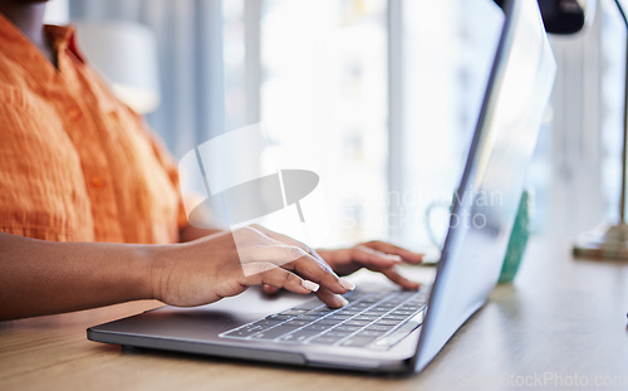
Is point [195, 296] or is point [23, 215] the farther one from the camera? Tell me briefly.
Comparing point [195, 296] with point [23, 215], the object at greater depth is point [23, 215].

camera distance: point [18, 195] less than the laptop keyboard? Return a boolean.
False

How far off is point [240, 171] from whoever took this picture, in m? Tell me briefly.
The camera sees point [240, 171] at a depth of 0.848 m.

If you stretched a string from point [18, 195] straight to the laptop keyboard @ [343, 321], how long would it be, in m? Tell me briefly.
The distance of point [18, 195] from the laptop keyboard @ [343, 321] is about 0.403 m.

distance from point [240, 171] to point [195, 296], in m? Tell me briefly.
Point [195, 296] lies at a distance from point [240, 171] of about 0.122 m.

